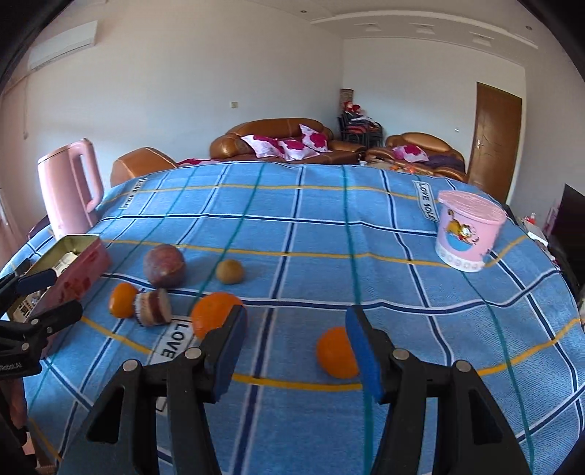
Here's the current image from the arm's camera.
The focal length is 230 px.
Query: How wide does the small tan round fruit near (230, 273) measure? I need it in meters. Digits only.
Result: 0.030
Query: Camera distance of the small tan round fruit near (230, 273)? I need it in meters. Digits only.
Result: 0.221
